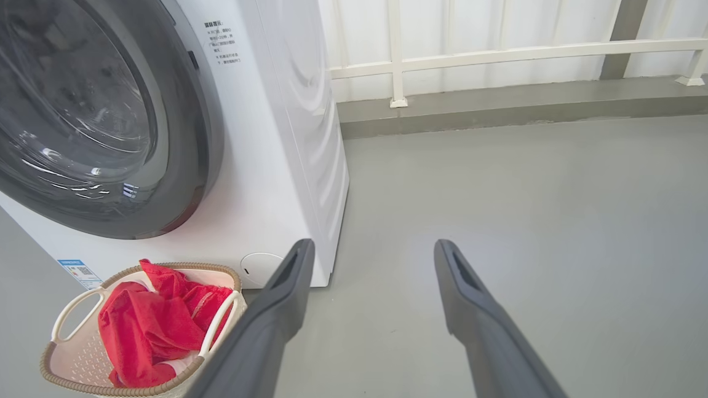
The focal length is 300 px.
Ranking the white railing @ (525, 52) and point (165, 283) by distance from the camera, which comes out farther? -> Of the white railing @ (525, 52) and point (165, 283), the one with the larger depth is the white railing @ (525, 52).
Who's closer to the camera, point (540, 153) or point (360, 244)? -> Between point (540, 153) and point (360, 244), the one more in the foreground is point (360, 244).
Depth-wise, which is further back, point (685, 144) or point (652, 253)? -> When point (685, 144) and point (652, 253) are compared by camera distance, the farther is point (685, 144).
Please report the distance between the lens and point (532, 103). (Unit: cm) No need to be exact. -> Relative to the camera, point (532, 103) sits at a depth of 100 cm.
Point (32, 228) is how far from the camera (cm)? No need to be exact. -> The range from the camera to point (32, 228) is 56 cm.
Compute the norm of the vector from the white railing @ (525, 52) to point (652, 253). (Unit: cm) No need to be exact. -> The distance of the white railing @ (525, 52) from point (652, 253) is about 77 cm.
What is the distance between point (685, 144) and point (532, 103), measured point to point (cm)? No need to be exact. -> Taking depth into account, point (685, 144) and point (532, 103) are 43 cm apart.
